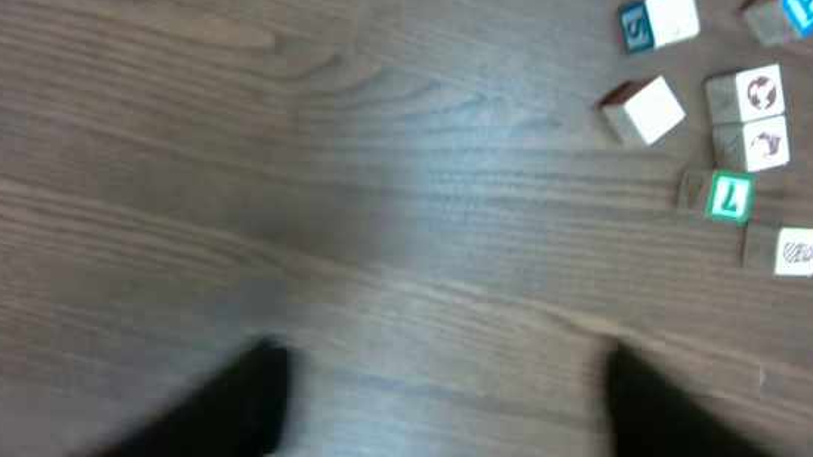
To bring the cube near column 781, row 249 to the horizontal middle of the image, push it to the left.
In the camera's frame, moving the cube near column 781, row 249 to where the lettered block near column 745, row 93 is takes 0.032 m left, 0.099 m up and 0.013 m back.
